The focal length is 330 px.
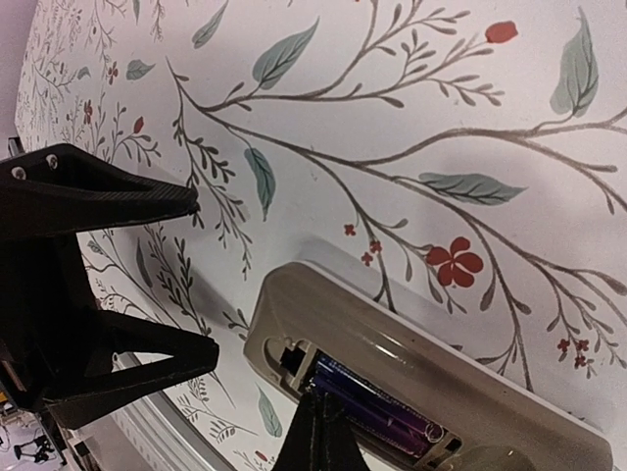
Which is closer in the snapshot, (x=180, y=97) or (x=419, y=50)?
(x=419, y=50)

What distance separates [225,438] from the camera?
0.167m

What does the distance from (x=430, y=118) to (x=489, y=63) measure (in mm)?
23

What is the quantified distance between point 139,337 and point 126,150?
0.103m

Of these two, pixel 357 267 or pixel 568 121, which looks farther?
pixel 357 267

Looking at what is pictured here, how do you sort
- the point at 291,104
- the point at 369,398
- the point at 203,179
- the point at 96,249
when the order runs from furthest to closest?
the point at 96,249
the point at 203,179
the point at 291,104
the point at 369,398

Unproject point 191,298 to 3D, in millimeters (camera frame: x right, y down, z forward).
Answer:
(-60, 32, 154)

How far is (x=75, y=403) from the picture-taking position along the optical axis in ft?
0.321

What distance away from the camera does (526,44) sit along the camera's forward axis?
67mm

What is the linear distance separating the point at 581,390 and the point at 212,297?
14.9 centimetres

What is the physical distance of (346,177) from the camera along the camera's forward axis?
0.102 meters

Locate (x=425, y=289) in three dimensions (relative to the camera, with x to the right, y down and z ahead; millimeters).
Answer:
(33, 17, 95)

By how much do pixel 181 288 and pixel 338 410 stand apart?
108 mm

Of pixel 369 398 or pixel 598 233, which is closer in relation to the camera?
pixel 598 233

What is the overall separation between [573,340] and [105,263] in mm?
259

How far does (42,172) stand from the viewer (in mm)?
99

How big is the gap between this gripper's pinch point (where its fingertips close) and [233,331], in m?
0.062

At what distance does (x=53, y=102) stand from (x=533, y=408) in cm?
39.5

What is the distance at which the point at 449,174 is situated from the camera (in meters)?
0.086

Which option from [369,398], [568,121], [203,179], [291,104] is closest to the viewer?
[568,121]

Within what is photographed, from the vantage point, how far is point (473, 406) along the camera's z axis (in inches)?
2.89

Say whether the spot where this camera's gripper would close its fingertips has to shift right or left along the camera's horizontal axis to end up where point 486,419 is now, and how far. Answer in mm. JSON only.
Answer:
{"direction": "right", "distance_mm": 44}

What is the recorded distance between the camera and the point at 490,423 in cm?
7.1

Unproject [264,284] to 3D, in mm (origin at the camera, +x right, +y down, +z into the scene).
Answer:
(-16, 16, 104)

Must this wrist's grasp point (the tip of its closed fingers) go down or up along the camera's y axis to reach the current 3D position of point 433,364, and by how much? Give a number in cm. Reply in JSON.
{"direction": "up", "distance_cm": 1.8}

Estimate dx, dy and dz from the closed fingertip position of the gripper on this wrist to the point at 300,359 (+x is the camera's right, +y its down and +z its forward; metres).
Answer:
(-0.006, -0.014, 0.003)

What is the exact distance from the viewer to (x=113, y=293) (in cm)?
20.6
